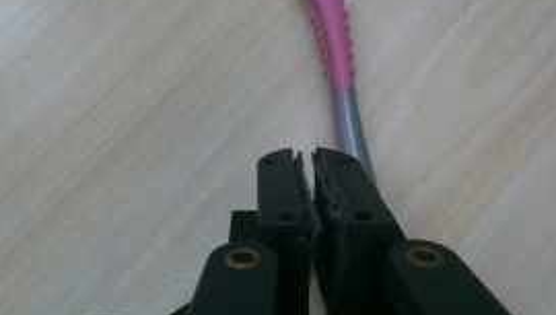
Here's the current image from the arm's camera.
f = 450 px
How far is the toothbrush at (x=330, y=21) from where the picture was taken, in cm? Depth: 13.2 centimetres.
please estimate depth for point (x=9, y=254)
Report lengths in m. Maybe 0.129 metres.
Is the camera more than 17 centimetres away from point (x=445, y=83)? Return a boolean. false
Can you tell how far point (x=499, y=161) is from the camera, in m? 0.118 metres.
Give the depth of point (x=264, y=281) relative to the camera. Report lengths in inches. It's 2.5 inches away.
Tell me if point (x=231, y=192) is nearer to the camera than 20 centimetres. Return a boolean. true
